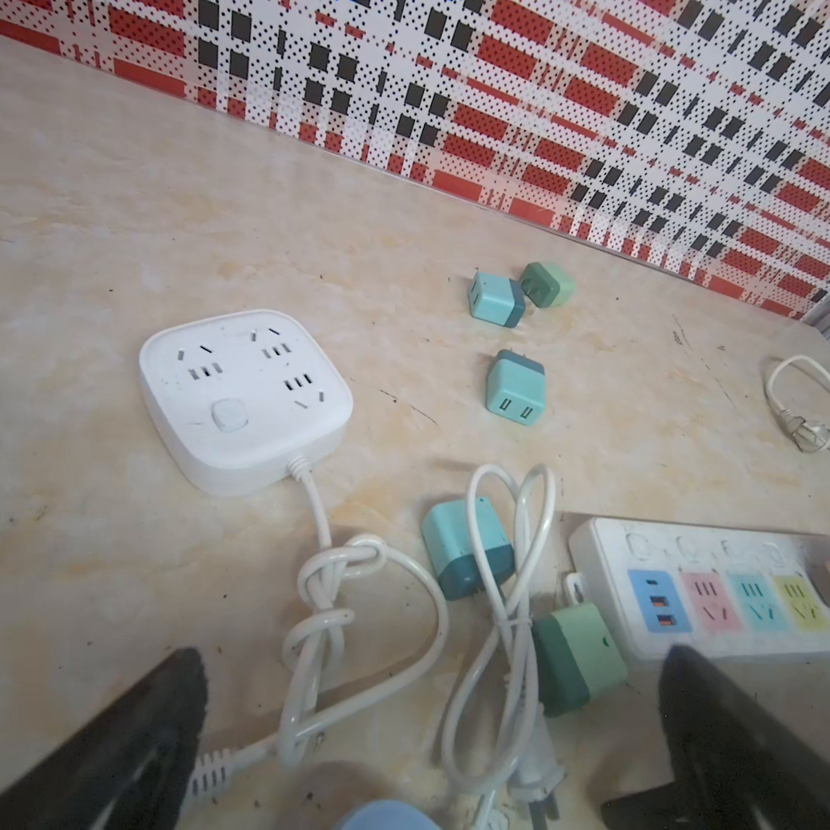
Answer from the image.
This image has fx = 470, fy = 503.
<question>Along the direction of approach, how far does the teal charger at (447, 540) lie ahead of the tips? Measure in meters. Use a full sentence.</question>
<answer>Moving straight along its axis, the tool tip reaches the level of the teal charger at (447, 540) after 0.135 m.</answer>
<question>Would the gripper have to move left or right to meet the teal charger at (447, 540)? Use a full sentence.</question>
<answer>The lateral correction needed for the teal charger at (447, 540) is to the right.</answer>
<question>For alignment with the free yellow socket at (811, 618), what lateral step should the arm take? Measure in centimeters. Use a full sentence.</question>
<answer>The sideways correction needed to align the end effector with the free yellow socket at (811, 618) is 25.5 cm right.</answer>
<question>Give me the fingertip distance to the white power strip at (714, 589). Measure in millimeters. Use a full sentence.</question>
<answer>The Euclidean distance from the gripper fingertips to the white power strip at (714, 589) is 274 mm.</answer>
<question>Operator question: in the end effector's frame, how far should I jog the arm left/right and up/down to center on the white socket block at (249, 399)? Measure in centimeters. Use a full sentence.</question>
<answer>In the gripper frame, pointing the fingers straight at the white socket block at (249, 399) calls for a shift of 9.6 cm left and 2.1 cm down.</answer>
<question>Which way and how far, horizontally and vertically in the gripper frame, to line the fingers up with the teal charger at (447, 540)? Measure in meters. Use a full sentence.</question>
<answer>The in-plane displacement from the gripper axis to the teal charger at (447, 540) amounts to 0.010 m right and 0.084 m down.</answer>
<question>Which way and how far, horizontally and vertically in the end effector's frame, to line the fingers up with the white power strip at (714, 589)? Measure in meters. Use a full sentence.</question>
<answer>To line the gripper up with the white power strip at (714, 589) in its own frame, it should move 0.180 m right and 0.139 m down.</answer>
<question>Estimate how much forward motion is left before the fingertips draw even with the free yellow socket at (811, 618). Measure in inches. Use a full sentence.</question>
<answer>Looking down the gripper's axis, the fingertips are behind the free yellow socket at (811, 618) by 6.1 in.</answer>
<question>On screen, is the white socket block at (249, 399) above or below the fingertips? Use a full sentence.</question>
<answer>In the frame, the white socket block at (249, 399) is above the fingertips.</answer>
